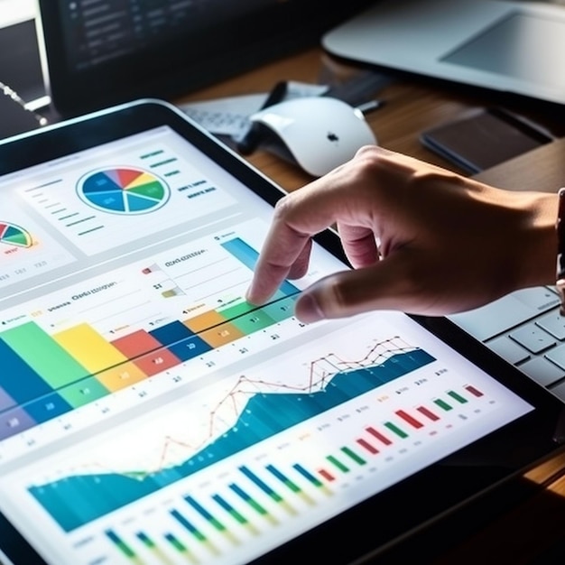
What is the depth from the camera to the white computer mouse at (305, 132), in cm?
96.8
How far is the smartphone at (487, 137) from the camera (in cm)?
100.0
